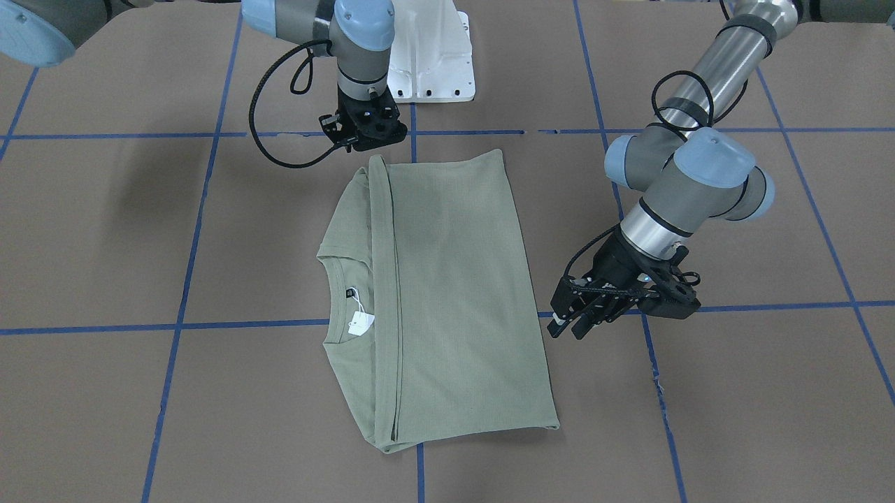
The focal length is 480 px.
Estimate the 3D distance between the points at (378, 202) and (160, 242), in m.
0.400
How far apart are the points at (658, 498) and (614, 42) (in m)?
0.962
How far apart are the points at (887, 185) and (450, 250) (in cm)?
93.1
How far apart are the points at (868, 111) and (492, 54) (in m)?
0.850
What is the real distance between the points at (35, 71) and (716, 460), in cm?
149.4
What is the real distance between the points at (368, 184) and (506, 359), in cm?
41.7
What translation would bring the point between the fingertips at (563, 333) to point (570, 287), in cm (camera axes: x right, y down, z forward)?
-1.2, -7.4, -8.8
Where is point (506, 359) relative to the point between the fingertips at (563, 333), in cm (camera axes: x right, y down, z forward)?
-7.5, 5.7, 8.6
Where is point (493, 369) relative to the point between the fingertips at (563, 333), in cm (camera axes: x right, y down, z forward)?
-9.7, 7.1, 7.2
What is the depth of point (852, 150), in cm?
103.3
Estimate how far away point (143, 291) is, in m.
0.836
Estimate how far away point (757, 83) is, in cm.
110.8
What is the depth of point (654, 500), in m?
0.725
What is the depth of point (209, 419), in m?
0.752
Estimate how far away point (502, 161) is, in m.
0.954
